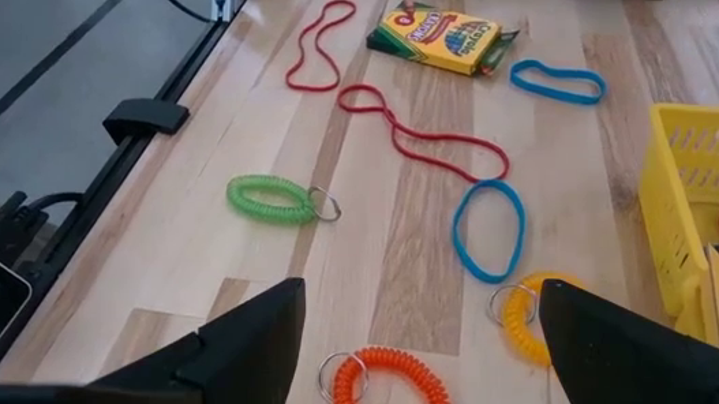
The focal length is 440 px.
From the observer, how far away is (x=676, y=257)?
0.200m

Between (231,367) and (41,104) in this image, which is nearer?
(231,367)

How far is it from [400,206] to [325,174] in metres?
0.058

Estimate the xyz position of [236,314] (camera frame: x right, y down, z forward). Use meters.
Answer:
(-0.023, 0.021, 0.083)

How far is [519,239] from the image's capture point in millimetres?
250

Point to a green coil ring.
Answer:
(272, 197)

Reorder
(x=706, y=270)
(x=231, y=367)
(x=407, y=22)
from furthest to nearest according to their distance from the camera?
(x=407, y=22) > (x=706, y=270) > (x=231, y=367)

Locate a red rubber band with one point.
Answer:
(420,134)

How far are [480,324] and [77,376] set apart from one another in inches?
8.08

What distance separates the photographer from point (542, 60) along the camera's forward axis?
1.191ft

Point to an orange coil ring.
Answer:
[388,396]

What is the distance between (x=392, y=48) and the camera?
37.7 centimetres

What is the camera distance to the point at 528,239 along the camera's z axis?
254 mm

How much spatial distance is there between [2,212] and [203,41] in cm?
23.2

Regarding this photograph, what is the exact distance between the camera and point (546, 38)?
382 mm

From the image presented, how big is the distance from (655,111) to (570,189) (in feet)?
0.212

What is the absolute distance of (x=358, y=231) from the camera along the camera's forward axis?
26.7cm

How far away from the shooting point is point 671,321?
0.215 m

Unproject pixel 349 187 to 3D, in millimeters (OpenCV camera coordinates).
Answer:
(-6, -9, 290)

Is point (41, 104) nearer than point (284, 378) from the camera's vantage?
No
